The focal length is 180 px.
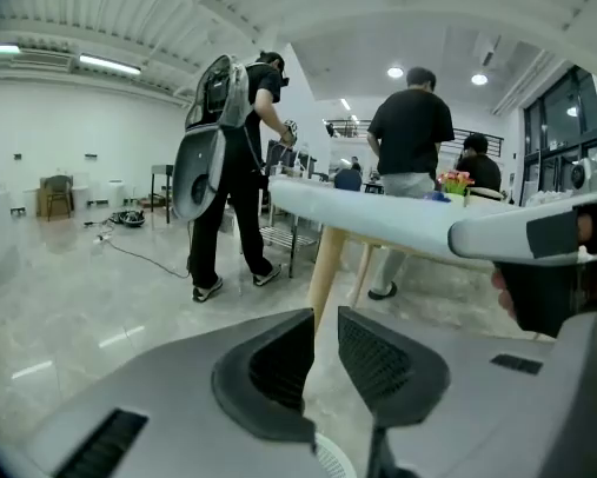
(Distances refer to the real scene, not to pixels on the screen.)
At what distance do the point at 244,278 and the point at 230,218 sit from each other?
1139 millimetres

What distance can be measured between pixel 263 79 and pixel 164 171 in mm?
2297

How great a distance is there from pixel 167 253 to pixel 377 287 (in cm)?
184.3

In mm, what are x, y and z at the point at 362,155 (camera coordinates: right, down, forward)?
(2534, -3369, 6403)

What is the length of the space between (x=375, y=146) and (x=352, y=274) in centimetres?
112.6

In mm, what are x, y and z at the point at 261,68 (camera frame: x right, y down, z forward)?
(-228, -896, 707)

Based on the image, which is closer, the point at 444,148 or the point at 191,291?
the point at 191,291

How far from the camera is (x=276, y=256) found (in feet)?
6.06

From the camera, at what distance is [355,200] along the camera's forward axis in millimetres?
230

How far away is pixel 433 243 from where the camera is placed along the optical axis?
0.17m

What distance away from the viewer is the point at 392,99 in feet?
2.85

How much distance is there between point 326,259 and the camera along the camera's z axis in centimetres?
36.9

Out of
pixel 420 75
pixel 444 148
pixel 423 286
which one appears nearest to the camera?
pixel 420 75

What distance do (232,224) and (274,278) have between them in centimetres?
115.6

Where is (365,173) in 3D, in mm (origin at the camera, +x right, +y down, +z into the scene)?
(2655, -2610, 6444)

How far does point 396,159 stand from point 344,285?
102.1cm

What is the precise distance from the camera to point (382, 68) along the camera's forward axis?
4167 mm

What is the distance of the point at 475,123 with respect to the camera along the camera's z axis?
12.018 feet

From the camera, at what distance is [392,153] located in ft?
3.06

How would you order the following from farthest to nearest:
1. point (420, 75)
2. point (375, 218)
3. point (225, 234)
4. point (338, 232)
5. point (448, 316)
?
point (225, 234) > point (448, 316) > point (420, 75) > point (338, 232) > point (375, 218)

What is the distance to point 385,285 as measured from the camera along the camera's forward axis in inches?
46.33

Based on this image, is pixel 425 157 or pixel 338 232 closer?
pixel 338 232

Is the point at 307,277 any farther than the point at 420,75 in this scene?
Yes
